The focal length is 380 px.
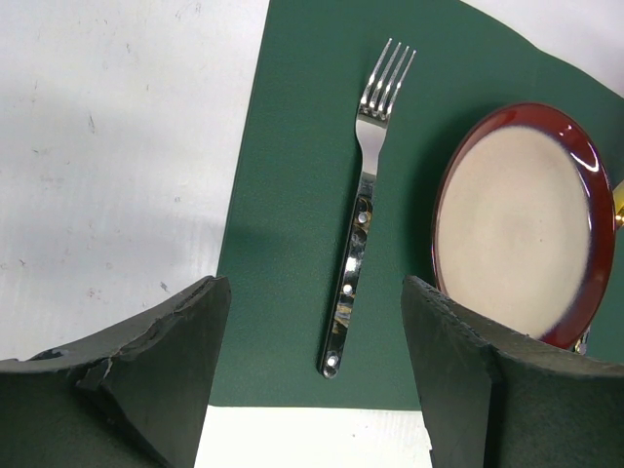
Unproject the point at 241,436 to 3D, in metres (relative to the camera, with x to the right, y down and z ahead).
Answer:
(-0.042, 0.119, 0.227)

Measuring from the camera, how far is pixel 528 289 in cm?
30.5

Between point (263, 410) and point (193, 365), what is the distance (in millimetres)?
141

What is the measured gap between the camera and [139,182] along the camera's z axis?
200 millimetres

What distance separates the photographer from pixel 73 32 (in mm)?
186

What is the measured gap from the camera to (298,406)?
0.787ft

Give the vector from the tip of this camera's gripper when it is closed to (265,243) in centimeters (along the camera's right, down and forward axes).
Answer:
(-2.8, -1.5, 7.9)

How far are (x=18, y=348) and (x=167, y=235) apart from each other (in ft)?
0.286

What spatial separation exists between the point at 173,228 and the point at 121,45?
0.320ft

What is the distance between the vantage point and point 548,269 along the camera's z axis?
0.313 metres

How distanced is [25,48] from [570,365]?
24.1cm

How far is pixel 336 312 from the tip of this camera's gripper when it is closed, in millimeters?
94

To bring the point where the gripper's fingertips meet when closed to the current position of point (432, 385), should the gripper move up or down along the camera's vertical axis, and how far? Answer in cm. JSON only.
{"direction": "down", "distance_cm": 2.4}

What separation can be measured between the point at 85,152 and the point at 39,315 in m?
0.083

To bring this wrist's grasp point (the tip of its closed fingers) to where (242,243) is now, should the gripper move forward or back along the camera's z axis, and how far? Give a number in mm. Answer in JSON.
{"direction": "forward", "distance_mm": 73}

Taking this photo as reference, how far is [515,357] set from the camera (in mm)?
71

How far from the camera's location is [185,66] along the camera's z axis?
0.679ft

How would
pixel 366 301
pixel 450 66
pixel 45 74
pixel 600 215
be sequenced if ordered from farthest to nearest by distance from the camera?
pixel 600 215 > pixel 450 66 > pixel 366 301 > pixel 45 74

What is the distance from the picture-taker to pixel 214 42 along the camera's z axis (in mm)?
213

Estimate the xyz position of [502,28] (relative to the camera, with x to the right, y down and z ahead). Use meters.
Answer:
(0.150, -0.165, 0.297)

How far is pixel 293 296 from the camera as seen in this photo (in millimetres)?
236

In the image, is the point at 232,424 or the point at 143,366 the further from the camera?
the point at 232,424

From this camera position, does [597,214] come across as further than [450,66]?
Yes

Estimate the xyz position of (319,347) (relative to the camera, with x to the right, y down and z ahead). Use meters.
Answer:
(0.004, 0.070, 0.244)

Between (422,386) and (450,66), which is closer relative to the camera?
(422,386)

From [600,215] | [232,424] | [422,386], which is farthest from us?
[600,215]

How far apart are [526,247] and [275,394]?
0.224 m
